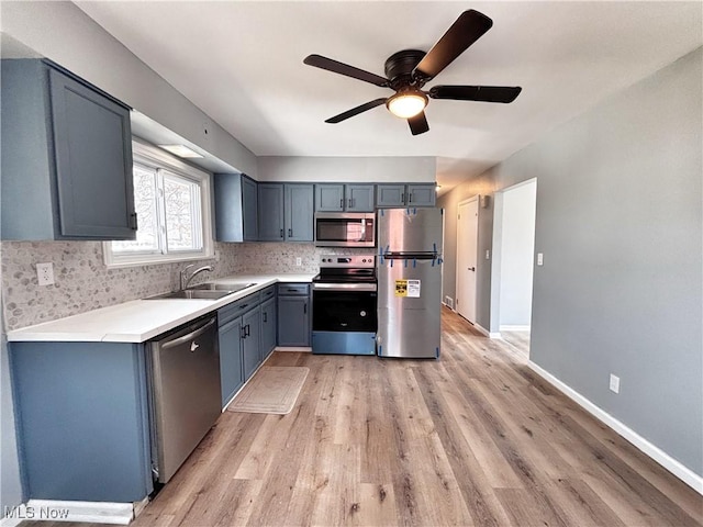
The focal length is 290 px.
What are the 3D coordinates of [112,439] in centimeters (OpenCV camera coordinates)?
(-116, 86, 142)

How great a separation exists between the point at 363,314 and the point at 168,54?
2768mm

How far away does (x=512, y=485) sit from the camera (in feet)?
5.31

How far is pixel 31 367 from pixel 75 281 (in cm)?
49

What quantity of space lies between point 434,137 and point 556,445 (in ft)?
9.23

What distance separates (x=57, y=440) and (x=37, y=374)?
34 cm

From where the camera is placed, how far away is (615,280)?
2.13 meters

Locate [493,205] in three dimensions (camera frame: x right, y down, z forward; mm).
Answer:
(1948, -790, 4016)

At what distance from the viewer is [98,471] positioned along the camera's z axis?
1430 millimetres

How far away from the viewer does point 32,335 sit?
4.44ft

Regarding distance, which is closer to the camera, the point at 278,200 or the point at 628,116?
the point at 628,116

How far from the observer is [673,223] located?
175 cm

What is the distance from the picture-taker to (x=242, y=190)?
3334mm

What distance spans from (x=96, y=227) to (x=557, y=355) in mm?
3602

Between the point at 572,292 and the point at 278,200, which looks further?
the point at 278,200

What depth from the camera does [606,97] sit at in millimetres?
2184

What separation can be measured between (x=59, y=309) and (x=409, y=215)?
288 centimetres

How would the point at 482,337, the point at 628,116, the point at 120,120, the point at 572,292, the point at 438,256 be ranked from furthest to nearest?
the point at 482,337 > the point at 438,256 > the point at 572,292 > the point at 628,116 > the point at 120,120

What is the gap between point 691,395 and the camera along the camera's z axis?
64.9 inches

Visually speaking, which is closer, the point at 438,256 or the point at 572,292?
the point at 572,292

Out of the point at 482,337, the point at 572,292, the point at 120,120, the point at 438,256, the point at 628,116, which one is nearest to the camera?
the point at 120,120

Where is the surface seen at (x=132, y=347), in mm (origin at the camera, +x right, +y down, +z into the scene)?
(-1045, 401, 1397)

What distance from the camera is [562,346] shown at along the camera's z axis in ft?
8.77
